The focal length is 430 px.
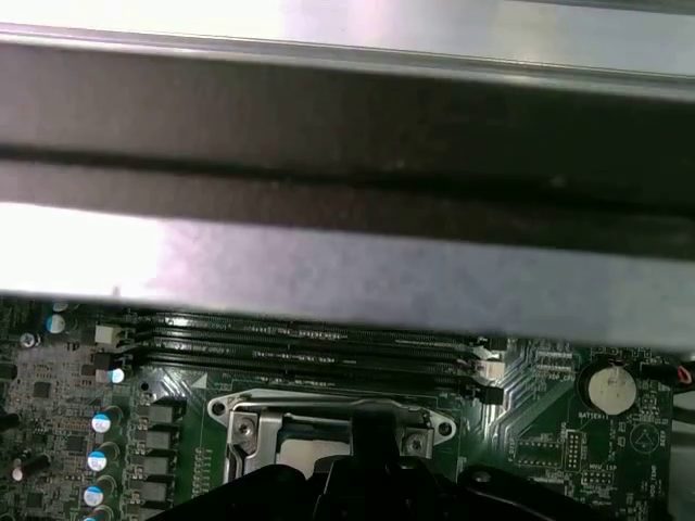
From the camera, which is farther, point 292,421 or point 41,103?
point 292,421

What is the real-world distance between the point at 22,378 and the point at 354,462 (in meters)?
0.156

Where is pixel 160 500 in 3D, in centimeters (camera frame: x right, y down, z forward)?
(-7.6, 9.6, 17.4)

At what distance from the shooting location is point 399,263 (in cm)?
3.1

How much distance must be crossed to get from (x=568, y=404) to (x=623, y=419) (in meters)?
0.025

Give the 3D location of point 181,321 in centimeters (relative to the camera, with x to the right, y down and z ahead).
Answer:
(-6.9, 2.3, 18.0)

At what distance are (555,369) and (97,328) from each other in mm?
186

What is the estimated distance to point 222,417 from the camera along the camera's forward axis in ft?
0.585

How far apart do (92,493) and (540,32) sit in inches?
11.05

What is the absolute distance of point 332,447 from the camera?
0.562 ft

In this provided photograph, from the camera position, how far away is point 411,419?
177mm

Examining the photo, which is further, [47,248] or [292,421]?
[292,421]

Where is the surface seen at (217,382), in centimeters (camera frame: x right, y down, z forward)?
(-5.4, 4.9, 18.0)

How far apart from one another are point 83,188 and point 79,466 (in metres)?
0.196

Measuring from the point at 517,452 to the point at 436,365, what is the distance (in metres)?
0.051

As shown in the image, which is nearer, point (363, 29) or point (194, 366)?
point (194, 366)

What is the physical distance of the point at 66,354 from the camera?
0.180 meters

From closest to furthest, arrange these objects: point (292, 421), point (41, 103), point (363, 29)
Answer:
1. point (41, 103)
2. point (292, 421)
3. point (363, 29)

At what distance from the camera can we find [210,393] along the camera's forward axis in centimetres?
18.0

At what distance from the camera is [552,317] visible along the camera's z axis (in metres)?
0.031

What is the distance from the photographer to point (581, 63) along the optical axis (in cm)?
20.1

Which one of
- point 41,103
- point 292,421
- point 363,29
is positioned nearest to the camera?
point 41,103

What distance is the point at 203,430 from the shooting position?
0.179m
